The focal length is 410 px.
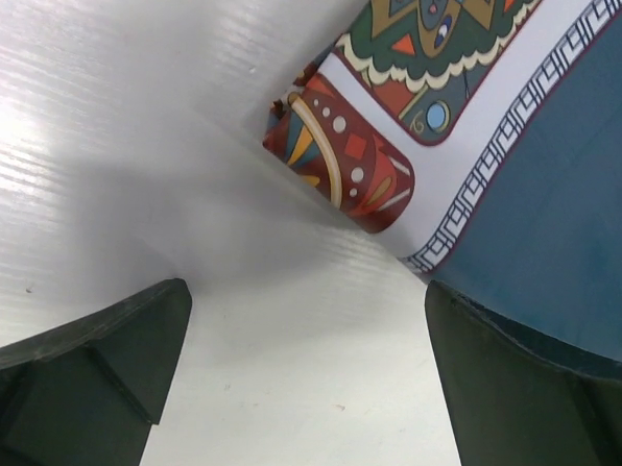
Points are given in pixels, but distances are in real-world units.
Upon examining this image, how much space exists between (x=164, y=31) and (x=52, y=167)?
0.051 m

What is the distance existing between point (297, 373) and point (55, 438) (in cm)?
12.3

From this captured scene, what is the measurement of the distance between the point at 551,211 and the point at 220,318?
0.511 feet

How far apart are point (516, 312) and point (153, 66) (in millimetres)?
200

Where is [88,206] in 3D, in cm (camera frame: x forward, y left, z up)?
(12.9, 7.0, 0.8)

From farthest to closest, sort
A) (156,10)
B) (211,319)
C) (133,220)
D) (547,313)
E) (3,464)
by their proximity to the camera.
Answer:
1. (547,313)
2. (211,319)
3. (133,220)
4. (156,10)
5. (3,464)

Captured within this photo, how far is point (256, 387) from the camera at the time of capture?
186 millimetres

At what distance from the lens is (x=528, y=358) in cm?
7.6

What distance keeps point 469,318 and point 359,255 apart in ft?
0.223

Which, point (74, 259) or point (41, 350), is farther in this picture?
point (74, 259)

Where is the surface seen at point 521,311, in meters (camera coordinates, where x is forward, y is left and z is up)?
(0.211, -0.111, -0.041)

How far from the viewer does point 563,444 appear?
6.4 centimetres

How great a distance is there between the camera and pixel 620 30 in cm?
15.4

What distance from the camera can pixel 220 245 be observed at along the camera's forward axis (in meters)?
0.148

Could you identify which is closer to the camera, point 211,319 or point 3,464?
point 3,464

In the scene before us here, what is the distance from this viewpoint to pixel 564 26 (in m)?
0.143

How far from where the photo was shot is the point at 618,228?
0.208 metres

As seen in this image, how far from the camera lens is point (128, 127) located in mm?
122

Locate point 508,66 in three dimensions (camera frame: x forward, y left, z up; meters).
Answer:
(0.140, -0.068, 0.058)

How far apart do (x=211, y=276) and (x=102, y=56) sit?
0.258 ft

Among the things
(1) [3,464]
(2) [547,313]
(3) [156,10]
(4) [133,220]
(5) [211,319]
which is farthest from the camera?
(2) [547,313]

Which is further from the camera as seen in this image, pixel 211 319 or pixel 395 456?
pixel 395 456

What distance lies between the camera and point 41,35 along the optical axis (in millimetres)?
106
